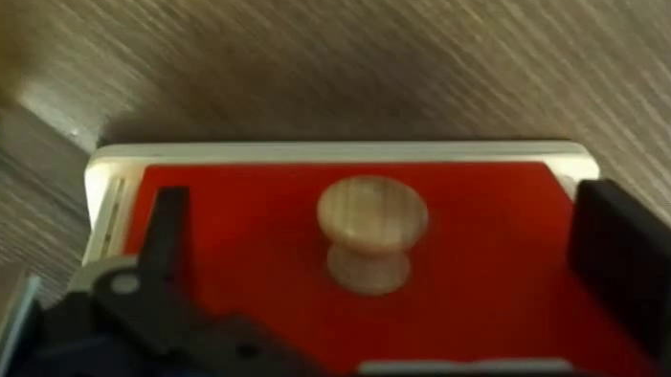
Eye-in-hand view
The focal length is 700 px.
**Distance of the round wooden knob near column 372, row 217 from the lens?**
~163 millimetres.

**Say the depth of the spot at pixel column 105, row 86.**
~201 millimetres.

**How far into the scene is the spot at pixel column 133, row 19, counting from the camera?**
~190 millimetres.

